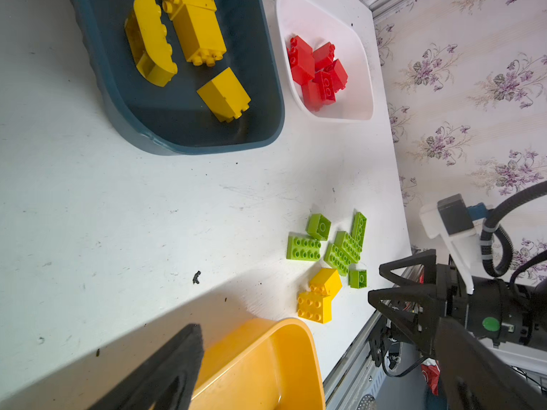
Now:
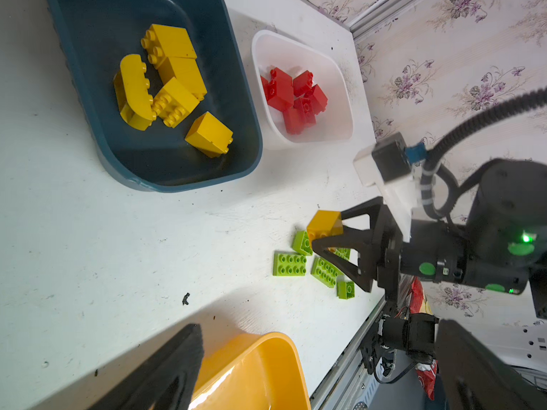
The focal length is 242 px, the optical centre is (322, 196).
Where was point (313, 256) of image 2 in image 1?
[326, 241]
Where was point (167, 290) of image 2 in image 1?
[177, 266]
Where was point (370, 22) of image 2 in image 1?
[391, 0]
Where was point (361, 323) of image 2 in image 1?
[370, 314]
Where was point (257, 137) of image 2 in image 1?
[279, 105]
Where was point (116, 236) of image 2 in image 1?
[123, 202]
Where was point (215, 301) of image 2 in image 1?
[227, 282]
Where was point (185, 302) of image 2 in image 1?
[195, 281]
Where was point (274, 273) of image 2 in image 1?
[288, 256]
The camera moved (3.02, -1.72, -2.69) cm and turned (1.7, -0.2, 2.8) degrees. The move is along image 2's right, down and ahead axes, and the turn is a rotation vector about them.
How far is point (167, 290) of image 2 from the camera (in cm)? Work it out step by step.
Same point in image 1: (177, 266)
Lens distortion: small, but non-square pixels can throw off triangulation
Depth ≈ 26.3 cm
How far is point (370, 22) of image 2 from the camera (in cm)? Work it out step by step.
Same point in image 1: (391, 0)
Lens distortion: small, but non-square pixels can throw off triangulation
Depth ≈ 74.0 cm
